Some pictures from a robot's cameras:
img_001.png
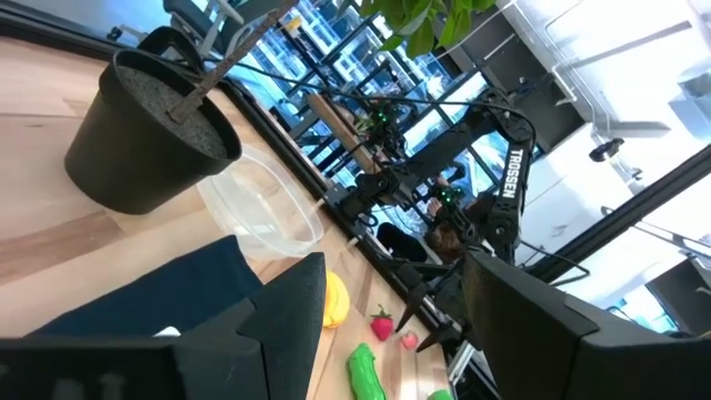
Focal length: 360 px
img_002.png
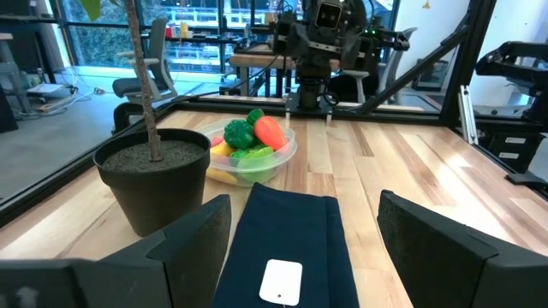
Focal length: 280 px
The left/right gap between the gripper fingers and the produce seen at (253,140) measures 50 millimeters left.
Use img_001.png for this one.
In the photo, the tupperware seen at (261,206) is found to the left of the gripper.
